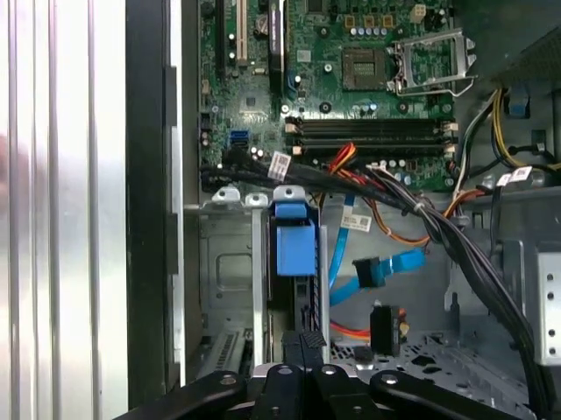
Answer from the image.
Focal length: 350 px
1. I'm checking: the spot at pixel [401, 156] further than 20 cm from the camera? Return a boolean.
True
2. I'm checking: the spot at pixel [522, 277] further than 50 cm from the camera? Return a boolean.
False
3. I'm checking: the spot at pixel [168, 118] further than 10 cm from the camera? Return a boolean.
True
